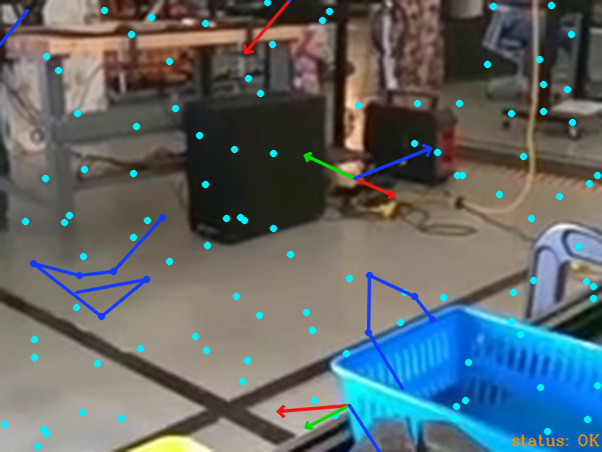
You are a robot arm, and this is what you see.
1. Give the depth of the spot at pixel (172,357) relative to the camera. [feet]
It's roughly 8.7 feet from the lens.
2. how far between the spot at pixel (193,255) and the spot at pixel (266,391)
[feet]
I'd say 4.1 feet.
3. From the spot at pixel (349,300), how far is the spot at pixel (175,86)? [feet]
approx 5.8 feet
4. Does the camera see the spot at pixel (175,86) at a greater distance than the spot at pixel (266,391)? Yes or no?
yes
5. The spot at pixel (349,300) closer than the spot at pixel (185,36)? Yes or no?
yes
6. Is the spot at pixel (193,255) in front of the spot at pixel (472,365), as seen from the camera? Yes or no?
no
